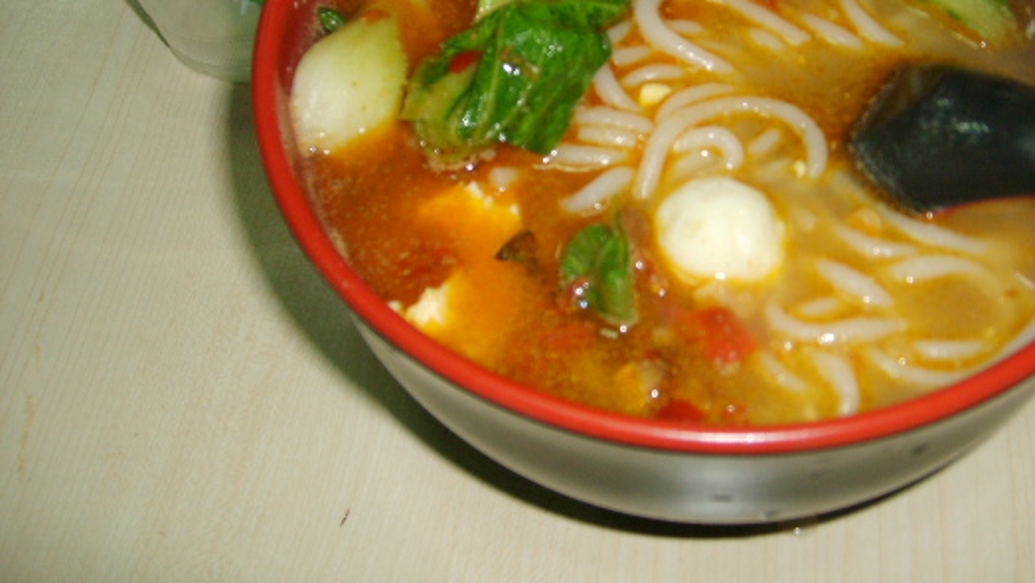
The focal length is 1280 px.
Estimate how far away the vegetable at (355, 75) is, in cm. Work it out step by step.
Edge pixels: (348, 21), (348, 145)
Physical size ≈ 2.6 cm
Size in pixels = 145 − 21 = 124 px
Depth = focal length × physical size ÷ size in pixels = 1280 × 2.6 ÷ 124 = 26.8 cm
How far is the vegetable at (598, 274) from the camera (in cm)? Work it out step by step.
Edge pixels: (616, 223), (616, 325)
Physical size ≈ 1.9 cm
Size in pixels = 325 − 223 = 102 px
Depth = focal length × physical size ÷ size in pixels = 1280 × 1.9 ÷ 102 = 23.8 cm
